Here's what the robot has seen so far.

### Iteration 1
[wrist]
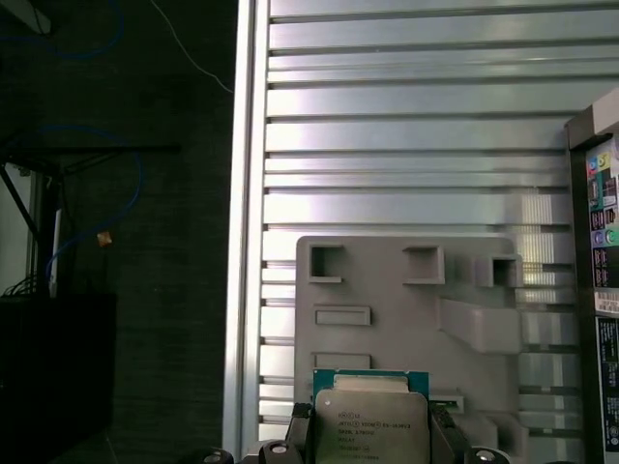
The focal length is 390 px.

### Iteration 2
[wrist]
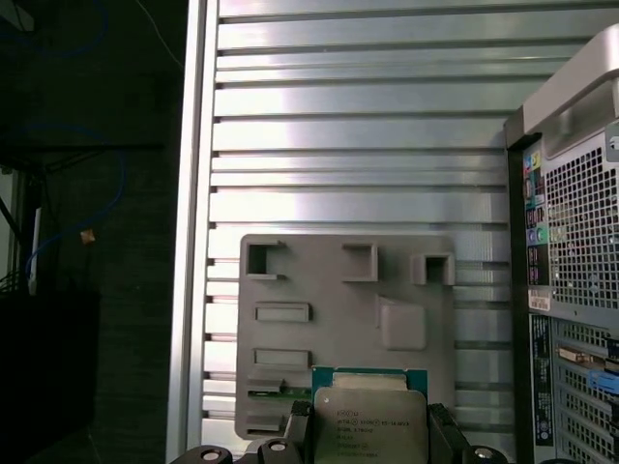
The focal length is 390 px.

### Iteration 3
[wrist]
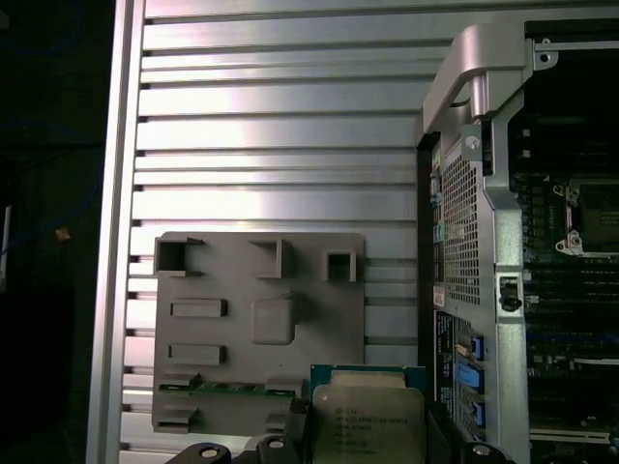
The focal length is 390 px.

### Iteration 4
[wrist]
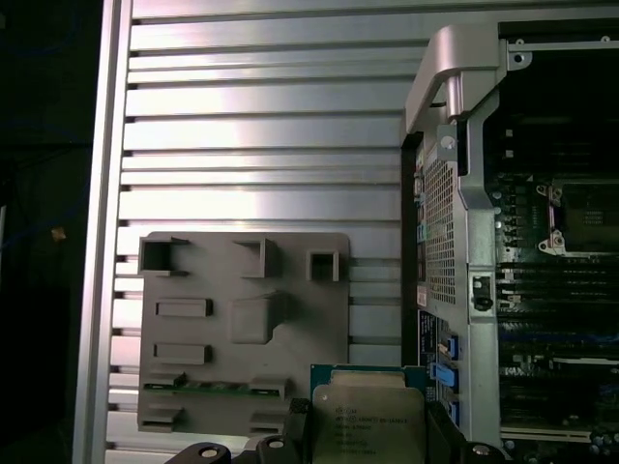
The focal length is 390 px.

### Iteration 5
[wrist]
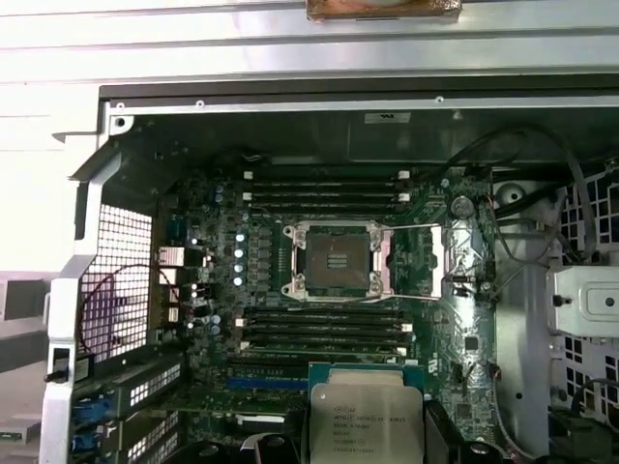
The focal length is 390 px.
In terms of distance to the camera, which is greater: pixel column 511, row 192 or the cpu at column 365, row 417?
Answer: Pixel column 511, row 192
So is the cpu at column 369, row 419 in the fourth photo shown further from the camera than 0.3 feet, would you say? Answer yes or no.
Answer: Yes
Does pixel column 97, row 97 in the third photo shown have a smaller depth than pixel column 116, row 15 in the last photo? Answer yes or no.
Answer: No
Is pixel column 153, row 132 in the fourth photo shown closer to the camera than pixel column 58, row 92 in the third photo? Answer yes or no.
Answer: Yes
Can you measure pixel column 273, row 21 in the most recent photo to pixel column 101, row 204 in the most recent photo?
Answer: 1 foot
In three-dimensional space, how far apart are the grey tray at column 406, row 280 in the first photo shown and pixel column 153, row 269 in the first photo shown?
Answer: 4 feet
